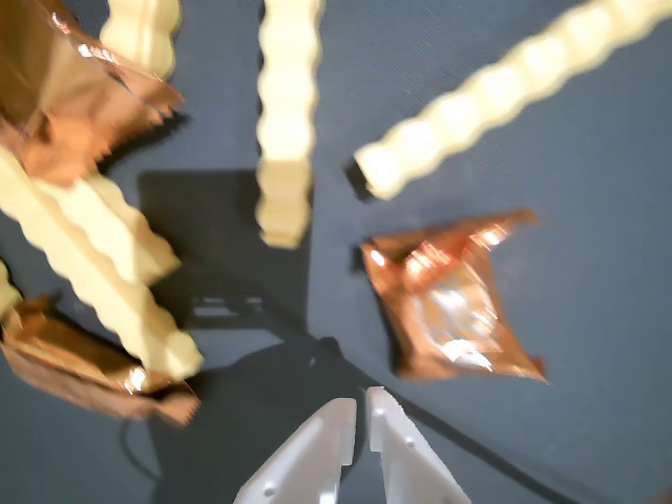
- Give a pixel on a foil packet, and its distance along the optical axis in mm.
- (x=452, y=299), 102 mm
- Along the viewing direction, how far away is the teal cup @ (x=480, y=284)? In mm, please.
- no teal cup in this image
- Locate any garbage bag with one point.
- can't see any garbage bag
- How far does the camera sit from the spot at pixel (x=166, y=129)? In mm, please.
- about 112 mm
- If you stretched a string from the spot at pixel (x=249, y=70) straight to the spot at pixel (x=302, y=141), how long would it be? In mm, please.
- about 26 mm
